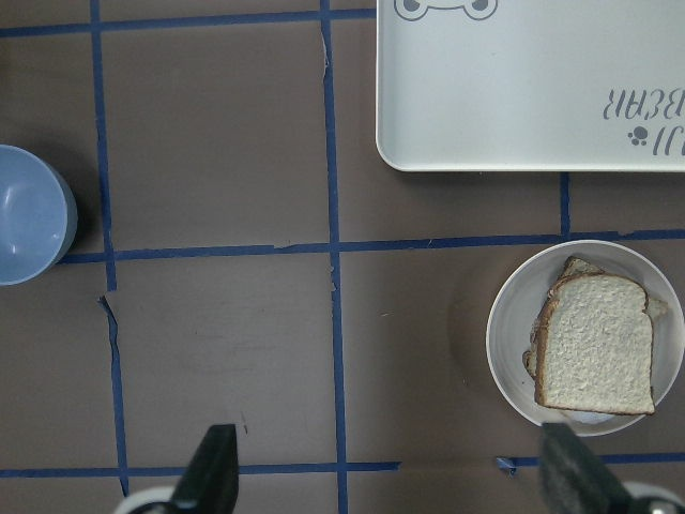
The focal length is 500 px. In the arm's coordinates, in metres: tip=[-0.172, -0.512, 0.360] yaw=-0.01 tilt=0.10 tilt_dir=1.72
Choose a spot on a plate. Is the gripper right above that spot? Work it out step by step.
Plate: at (519, 300)
Spot straight below the gripper: (365, 308)
Gap right in the picture ≈ 0.160 m
Gap up in the picture ≈ 0.007 m
Picture right, in the arm's axes = (cos(yaw), sin(yaw)) = (cos(-0.01), sin(-0.01)) = (1.000, -0.010)
Picture up, in the arm's axes = (-sin(yaw), cos(yaw)) = (0.010, 1.000)
Move = gap right × picture right + gap up × picture up = 0.160 × (1.000, -0.010) + 0.007 × (0.010, 1.000) = (0.160, 0.005) m
Goal = tip + move = (-0.172, -0.512) + (0.160, 0.005) = (-0.012, -0.507) m
Distance to move = √(0.160² + 0.005²) = 0.160 m
Lined up (within 0.02 m)? 0.160 ≥ 0.02, so no
